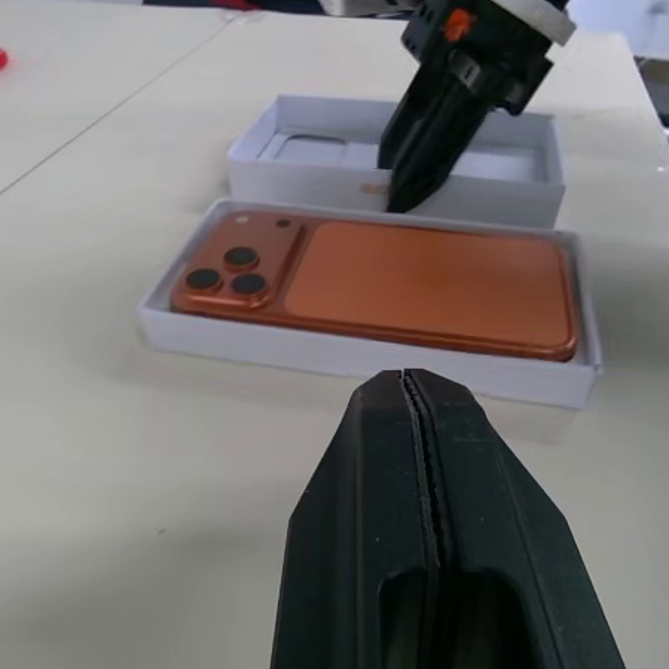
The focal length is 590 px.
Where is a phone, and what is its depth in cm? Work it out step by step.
Location: (350, 259)
Edges: (189, 261), (572, 300)
Size in pixels = sqrt((572 - 189)^2 + (300 - 261)^2) = 385 px
Real size: about 15.4 cm
Depth = focal length * real size / size in pixels = 590 * 15.4 / 385 = 23.6 cm
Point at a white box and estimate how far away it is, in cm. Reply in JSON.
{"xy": [309, 149], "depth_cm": 37.8}
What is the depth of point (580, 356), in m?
0.216
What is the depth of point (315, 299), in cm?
22.5
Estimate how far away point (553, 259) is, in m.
0.244
